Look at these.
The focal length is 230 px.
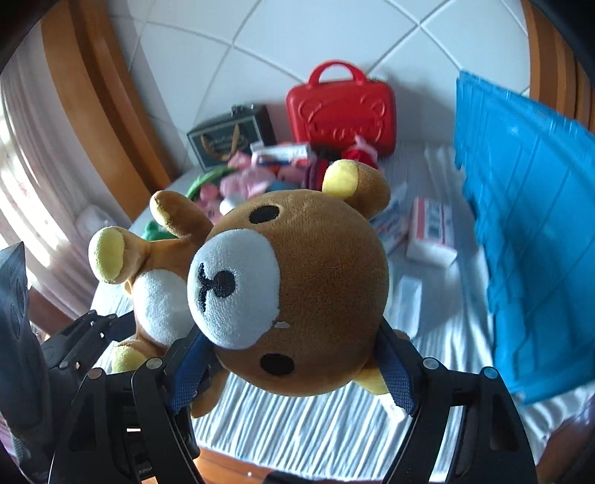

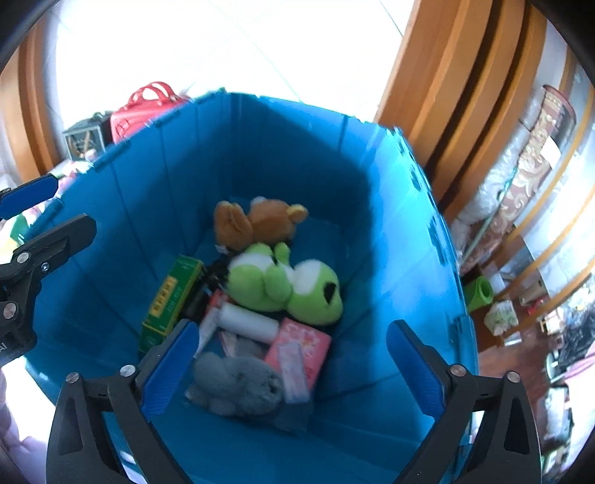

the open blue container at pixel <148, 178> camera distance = 0.27 m
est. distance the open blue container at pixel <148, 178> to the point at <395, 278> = 0.35 m
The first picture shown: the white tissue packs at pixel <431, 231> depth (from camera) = 0.34 m
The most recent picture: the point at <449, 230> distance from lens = 0.82 m
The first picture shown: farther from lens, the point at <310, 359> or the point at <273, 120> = the point at <273, 120>
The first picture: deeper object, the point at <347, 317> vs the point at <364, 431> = the point at <364, 431>
